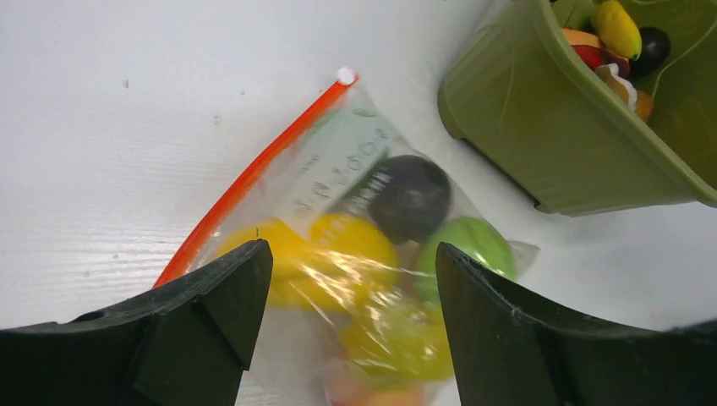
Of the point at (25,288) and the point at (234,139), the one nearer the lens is the point at (25,288).
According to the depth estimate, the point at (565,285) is seventeen inches from the camera.
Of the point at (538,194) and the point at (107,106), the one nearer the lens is the point at (107,106).
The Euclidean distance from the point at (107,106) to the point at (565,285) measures twenty inches.
